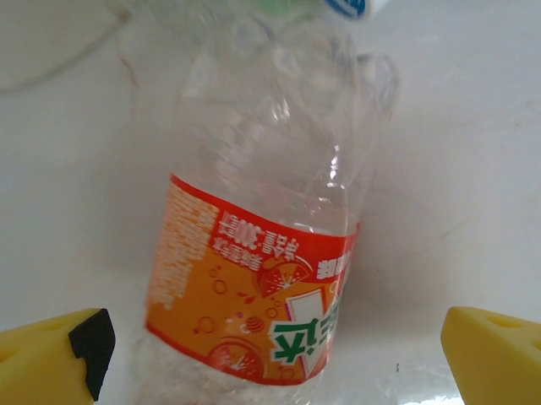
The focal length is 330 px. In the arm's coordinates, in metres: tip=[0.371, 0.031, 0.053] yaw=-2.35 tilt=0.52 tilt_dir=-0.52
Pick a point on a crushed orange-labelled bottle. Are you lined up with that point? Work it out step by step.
Crushed orange-labelled bottle: at (254, 287)
Spot straight below the gripper: (276, 325)
Gap right in the image ≈ -0.002 m
Gap up in the image ≈ 0.015 m
Image right, in the arm's axes = (cos(yaw), sin(yaw)) = (cos(-2.35), sin(-2.35)) = (-0.703, -0.711)
Image up, in the arm's axes = (-sin(yaw), cos(yaw)) = (0.711, -0.703)
Move = gap right · image right + gap up · image up = -0.002 · (-0.703, -0.711) + 0.015 · (0.711, -0.703) = (0.012, -0.009) m
Target = tip + move = (0.371, 0.031) + (0.012, -0.009) = (0.383, 0.022) m
Distance to move = √(0.012² + (-0.009)²) = 0.015 m
Lined up (within 0.02 m)? 0.015 < 0.02, so yes
